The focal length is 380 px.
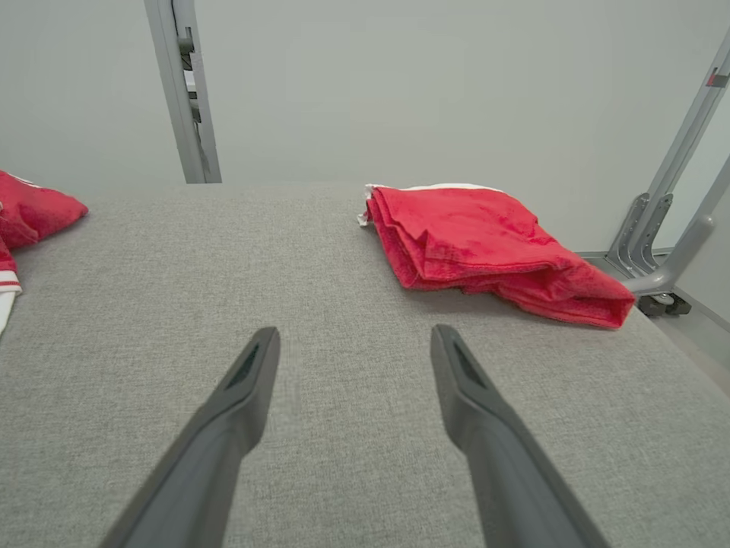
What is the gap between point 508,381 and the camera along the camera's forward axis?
0.220 metres

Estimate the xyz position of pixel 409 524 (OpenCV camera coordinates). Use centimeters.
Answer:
(1.9, 10.5, 15.7)

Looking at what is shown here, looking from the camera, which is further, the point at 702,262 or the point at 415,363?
the point at 702,262

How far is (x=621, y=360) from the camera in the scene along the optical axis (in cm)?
25.0

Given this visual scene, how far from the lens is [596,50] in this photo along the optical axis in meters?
0.587

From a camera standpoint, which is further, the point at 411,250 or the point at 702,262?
the point at 702,262

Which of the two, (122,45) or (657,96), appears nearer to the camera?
(122,45)

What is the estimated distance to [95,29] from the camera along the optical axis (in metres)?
0.415

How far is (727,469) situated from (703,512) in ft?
0.126

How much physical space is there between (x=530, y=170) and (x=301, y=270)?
1.924ft

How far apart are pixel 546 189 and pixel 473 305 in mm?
580

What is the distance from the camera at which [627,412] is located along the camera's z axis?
0.218 m

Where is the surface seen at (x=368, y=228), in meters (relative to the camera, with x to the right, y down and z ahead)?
(0.003, -0.040, 0.328)

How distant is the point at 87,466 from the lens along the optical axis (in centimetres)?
15.5

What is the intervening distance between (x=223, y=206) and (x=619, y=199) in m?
0.837

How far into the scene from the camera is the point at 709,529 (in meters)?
0.171

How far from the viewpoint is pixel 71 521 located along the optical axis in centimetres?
13.9
